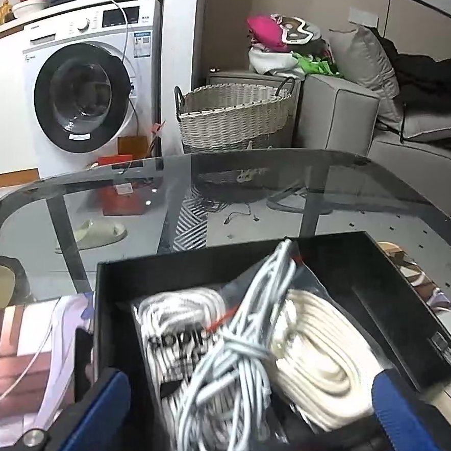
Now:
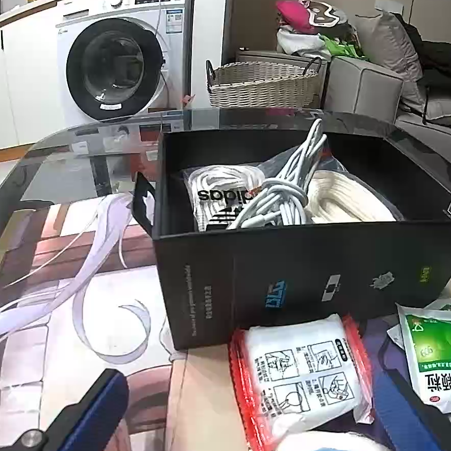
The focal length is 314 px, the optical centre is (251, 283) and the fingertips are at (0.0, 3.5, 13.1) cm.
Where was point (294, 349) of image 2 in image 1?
out of view
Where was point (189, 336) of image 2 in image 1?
out of view
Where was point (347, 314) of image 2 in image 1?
out of view
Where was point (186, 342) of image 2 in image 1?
out of view
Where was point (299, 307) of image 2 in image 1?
out of view
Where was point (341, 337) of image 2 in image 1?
out of view
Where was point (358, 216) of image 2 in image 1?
[330, 353]
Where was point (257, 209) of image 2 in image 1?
[214, 371]
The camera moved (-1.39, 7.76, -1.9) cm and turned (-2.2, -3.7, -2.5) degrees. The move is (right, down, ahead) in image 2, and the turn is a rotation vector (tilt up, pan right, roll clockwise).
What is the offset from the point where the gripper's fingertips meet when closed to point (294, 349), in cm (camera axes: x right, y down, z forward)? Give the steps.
Match in image 1: out of view, so can't triangulate
Depth by eye: about 13.9 cm
Right of the camera = (x - centre x) * depth / focal length = (294 - 251) * 13.9 / 314 = 1.9 cm
Down from the camera = (y - centre y) * depth / focal length = (349 - 283) * 13.9 / 314 = 2.9 cm
Offset = (right, down, depth) - fingertips = (1.9, 2.9, 13.9) - (0.0, 3.5, 13.1) = (1.9, -0.6, 0.8) cm
Would the fingertips close on that exact spot? maybe
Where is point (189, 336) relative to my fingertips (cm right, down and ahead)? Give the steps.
Match in image 1: out of view, so can't triangulate
Depth by eye: about 15.3 cm
Right of the camera = (x - centre x) * depth / focal length = (189 - 251) * 15.3 / 314 = -3.0 cm
Down from the camera = (y - centre y) * depth / focal length = (336 - 283) * 15.3 / 314 = 2.6 cm
Offset = (right, down, depth) - fingertips = (-3.0, 2.6, 15.3) - (0.0, 3.5, 13.1) = (-3.0, -0.9, 2.2) cm
Would the fingertips close on that exact spot? no
